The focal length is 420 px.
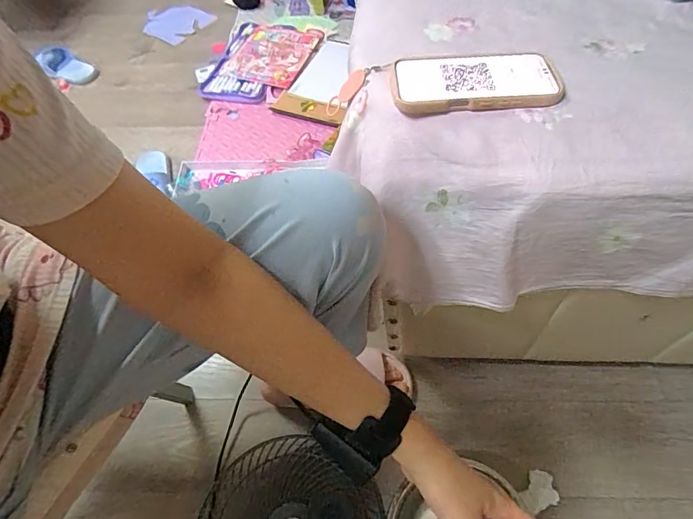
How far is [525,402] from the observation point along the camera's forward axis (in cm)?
69.8

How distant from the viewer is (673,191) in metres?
0.346

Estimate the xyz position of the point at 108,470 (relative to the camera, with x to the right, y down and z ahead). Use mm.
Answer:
(-384, 344, 721)

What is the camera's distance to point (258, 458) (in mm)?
678

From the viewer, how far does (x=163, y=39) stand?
57.88 inches

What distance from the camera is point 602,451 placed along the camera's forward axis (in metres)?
0.643

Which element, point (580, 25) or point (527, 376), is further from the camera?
point (527, 376)

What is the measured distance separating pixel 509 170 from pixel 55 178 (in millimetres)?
336

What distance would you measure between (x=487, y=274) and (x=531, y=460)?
0.394 metres

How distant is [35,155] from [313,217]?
0.561ft

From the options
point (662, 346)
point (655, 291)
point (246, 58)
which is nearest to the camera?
point (655, 291)

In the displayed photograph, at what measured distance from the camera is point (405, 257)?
48.2 cm

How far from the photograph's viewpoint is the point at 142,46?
145.7cm

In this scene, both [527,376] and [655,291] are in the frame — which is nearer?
[655,291]

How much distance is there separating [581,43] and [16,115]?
1.646ft

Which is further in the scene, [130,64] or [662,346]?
[130,64]

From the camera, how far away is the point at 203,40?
1.447 meters

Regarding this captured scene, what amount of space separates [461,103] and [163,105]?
3.808 ft

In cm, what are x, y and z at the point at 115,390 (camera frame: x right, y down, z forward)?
(-21.8, 12.5, 42.1)

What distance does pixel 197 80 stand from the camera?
1.295m

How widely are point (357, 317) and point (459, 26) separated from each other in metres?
0.357

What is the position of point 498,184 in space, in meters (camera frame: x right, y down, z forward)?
(0.145, -0.071, 0.384)

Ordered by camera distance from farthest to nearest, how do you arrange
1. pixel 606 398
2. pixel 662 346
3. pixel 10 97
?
pixel 606 398, pixel 662 346, pixel 10 97
